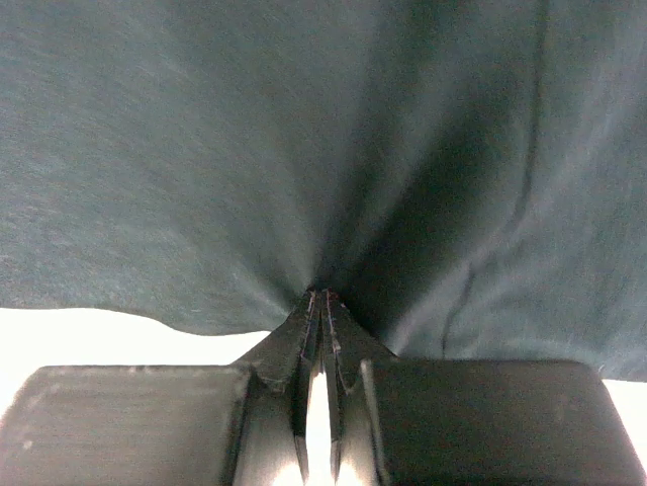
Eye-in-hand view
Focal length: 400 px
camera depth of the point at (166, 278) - 6 in
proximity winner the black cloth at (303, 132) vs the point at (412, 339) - the black cloth at (303, 132)
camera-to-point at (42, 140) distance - 5 in
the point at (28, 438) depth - 1 in
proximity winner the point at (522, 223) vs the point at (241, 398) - the point at (241, 398)
